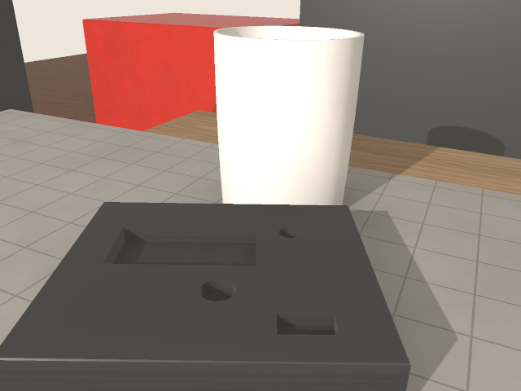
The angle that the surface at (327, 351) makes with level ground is 0 deg.
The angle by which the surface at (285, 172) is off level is 88 deg.
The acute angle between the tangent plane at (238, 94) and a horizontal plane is 89 deg.
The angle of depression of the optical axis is 25 deg.
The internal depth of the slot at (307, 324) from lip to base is 0.6 centimeters.
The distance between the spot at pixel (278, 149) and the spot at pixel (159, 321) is 12.9 centimeters.
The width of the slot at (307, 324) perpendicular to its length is 1.1 centimeters.
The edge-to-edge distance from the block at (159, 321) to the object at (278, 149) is 1.7 centimeters.
